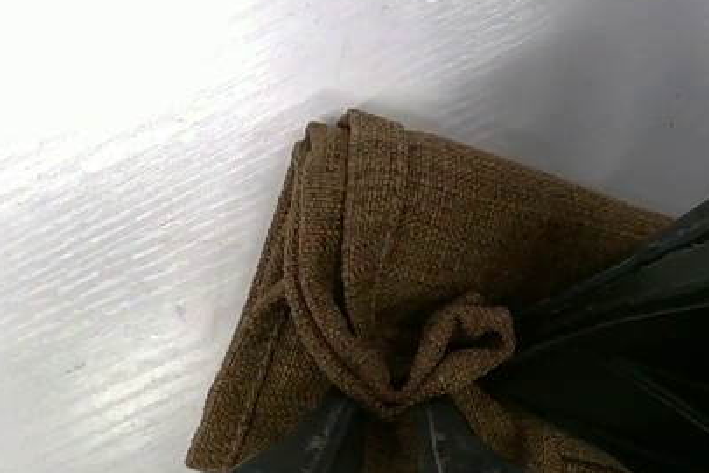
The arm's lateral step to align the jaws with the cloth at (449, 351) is 0.5 in to the right.
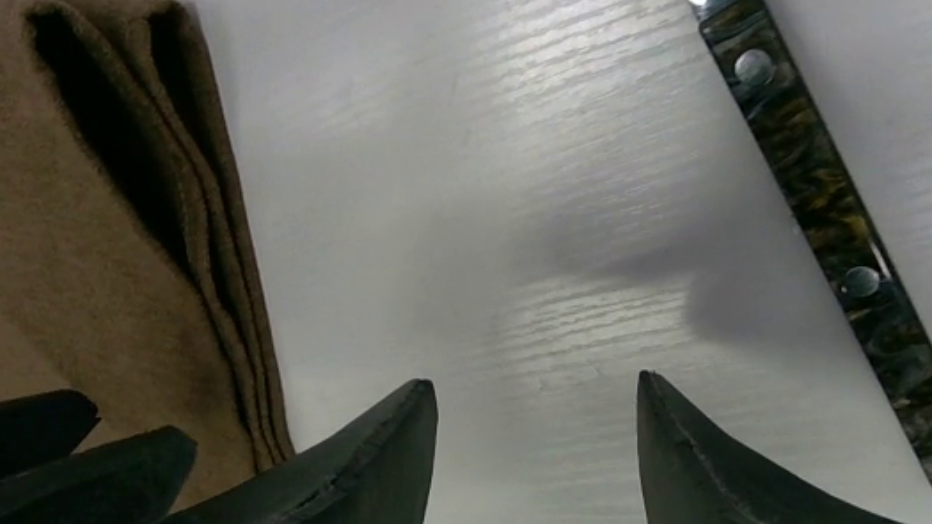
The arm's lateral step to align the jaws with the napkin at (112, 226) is 5.3 in to the left.
